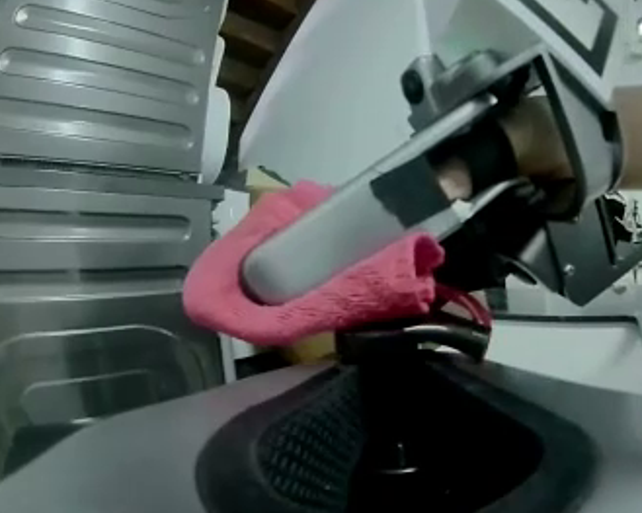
The black soap dispenser at pixel 401,412 — depth, in metres? Tell me briefly.
Roughly 0.087 m.
Roughly how far is the cloth at pixel 356,289 from the spot at 229,90 in the actual scene, in metres? Tell me briefly.
About 2.137 m apart.
Between the spot at 598,4 and the black soap dispenser at pixel 401,412, how far is it, in metres? Tell me briefly.
~0.200 m
